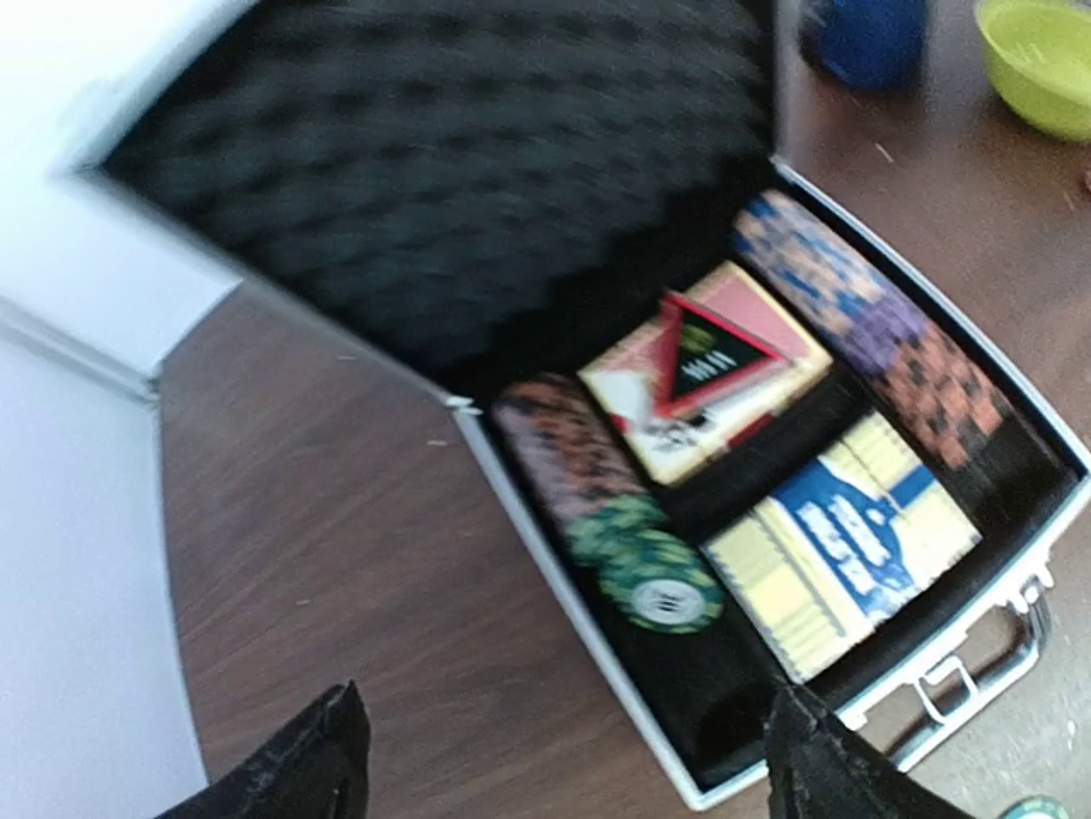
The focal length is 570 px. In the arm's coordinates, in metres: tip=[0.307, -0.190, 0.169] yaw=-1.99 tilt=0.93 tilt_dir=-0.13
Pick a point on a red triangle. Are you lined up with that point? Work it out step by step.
Red triangle: at (675, 306)
Going straight down, the gripper lands at: (690, 700)
Offset right in the picture: about 0.011 m, after correcting for the viewing angle (in raw pixels, the point is left of the landing spot)
Offset up in the picture: about 0.165 m
Picture right, in the arm's axes = (cos(yaw), sin(yaw)) = (cos(-1.99), sin(-1.99)) = (-0.407, -0.913)
Picture up, in the arm's axes = (-sin(yaw), cos(yaw)) = (0.913, -0.407)
Move = offset right * picture right + offset up * picture up = 0.011 * (-0.407, -0.913) + 0.165 * (0.913, -0.407) = (0.146, -0.077) m
Target = tip + move = (0.307, -0.190) + (0.146, -0.077) = (0.453, -0.267) m
Length of the move = sqrt(0.146^2 + (-0.077)^2) = 0.165 m
Lined up (within 0.02 m)? 0.165 >= 0.02, so no
